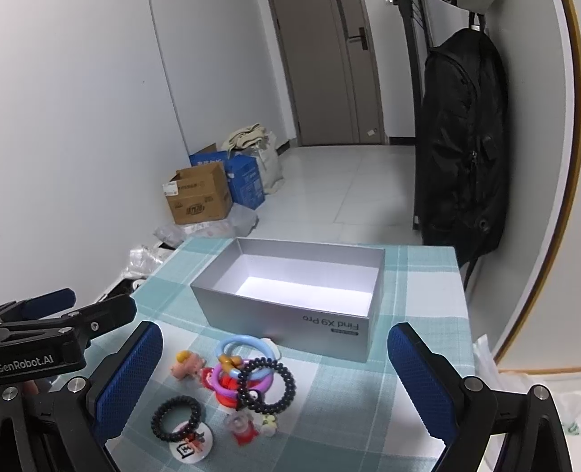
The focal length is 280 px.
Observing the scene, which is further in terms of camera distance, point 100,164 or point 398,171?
point 398,171

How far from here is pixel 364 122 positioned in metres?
2.33

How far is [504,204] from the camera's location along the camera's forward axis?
38.8 cm

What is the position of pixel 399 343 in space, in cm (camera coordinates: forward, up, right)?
(9.3, -4.0, 4.2)

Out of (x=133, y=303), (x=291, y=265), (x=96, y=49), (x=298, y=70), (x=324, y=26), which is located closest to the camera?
(x=133, y=303)

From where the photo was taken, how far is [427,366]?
0.240ft

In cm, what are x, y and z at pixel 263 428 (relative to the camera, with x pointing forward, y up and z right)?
(18.8, -15.8, -2.0)

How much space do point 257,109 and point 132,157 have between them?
50.37 inches

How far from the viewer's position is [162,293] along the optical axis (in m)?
0.37

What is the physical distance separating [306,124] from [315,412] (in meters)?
2.65

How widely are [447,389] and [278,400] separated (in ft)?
0.62

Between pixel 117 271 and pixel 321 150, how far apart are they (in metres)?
1.99

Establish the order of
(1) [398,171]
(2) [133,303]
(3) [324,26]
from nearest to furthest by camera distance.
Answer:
(2) [133,303], (1) [398,171], (3) [324,26]

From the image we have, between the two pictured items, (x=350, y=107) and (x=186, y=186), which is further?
(x=350, y=107)

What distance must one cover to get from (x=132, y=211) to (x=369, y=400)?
1204 mm

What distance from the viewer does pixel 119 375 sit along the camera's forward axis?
0.06 m

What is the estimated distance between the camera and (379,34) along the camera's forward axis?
1.81 meters

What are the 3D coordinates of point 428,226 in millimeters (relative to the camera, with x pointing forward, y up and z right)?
(519, 22, 283)

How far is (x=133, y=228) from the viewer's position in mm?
1096

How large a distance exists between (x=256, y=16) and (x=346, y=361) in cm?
266.1

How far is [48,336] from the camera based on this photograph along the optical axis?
3.28 inches

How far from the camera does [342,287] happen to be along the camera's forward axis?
1.038 feet

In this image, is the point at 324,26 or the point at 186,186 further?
the point at 324,26
